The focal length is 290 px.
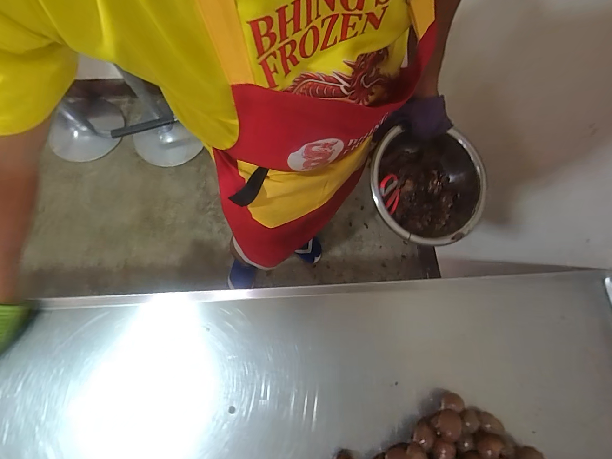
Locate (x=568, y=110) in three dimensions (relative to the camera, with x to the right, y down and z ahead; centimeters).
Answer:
(54.8, -24.8, 61.0)

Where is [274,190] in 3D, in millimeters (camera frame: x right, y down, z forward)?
(-60, -74, 551)

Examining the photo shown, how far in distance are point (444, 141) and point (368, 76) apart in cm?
47.2

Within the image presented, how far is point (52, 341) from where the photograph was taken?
1.626ft

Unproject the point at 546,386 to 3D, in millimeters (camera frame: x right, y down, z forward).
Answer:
(572, 374, 697)

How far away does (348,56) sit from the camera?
29.3cm

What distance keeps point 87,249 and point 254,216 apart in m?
1.13

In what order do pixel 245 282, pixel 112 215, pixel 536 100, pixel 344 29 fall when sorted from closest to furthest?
pixel 344 29 → pixel 536 100 → pixel 245 282 → pixel 112 215

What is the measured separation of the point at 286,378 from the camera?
19.58 inches

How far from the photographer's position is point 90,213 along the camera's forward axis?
4.515 ft

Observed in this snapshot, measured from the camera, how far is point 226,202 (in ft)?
2.03

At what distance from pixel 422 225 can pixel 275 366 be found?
17.97 inches

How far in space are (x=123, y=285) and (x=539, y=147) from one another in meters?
1.54

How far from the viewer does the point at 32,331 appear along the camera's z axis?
49.9 centimetres

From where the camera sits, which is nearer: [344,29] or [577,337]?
[344,29]

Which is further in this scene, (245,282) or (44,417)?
(245,282)

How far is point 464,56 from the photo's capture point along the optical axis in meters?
0.84

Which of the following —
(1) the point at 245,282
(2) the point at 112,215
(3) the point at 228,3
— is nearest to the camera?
(3) the point at 228,3

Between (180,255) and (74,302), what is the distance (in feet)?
2.69

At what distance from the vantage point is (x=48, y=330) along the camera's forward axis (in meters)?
0.50

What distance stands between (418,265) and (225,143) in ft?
3.52

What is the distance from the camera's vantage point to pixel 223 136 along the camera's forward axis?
430 mm

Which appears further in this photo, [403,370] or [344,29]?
[403,370]
